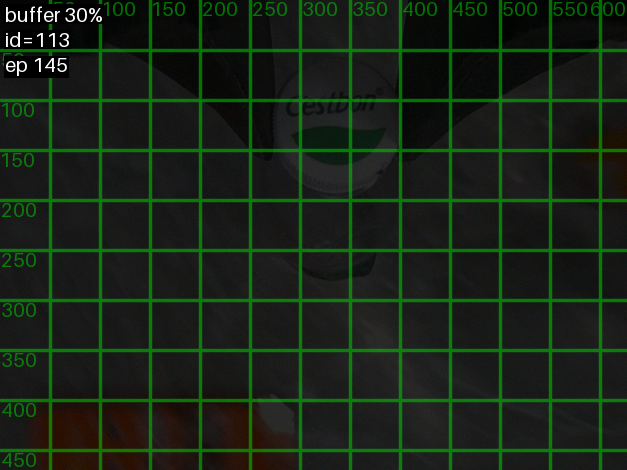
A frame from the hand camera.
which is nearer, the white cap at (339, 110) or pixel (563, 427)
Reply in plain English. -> The white cap at (339, 110) is nearer.
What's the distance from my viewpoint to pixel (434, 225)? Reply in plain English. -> The camera is 44.3 cm from pixel (434, 225).
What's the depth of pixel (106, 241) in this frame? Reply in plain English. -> 45.1 cm from the camera.
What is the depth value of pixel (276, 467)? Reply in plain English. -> Somewhere near 45.1 cm.
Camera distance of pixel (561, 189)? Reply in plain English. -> About 43.8 cm.
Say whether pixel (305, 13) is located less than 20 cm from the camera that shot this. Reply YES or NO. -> NO.
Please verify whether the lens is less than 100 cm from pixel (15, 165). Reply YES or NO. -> YES.
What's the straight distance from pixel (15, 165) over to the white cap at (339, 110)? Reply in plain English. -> I'd say 40.0 cm.
